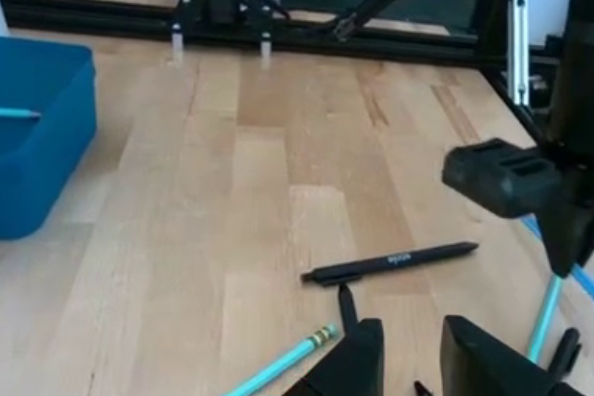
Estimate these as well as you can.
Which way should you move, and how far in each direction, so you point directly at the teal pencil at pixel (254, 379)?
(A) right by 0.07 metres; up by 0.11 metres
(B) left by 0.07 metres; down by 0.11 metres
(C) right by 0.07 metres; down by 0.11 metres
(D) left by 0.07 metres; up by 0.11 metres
B
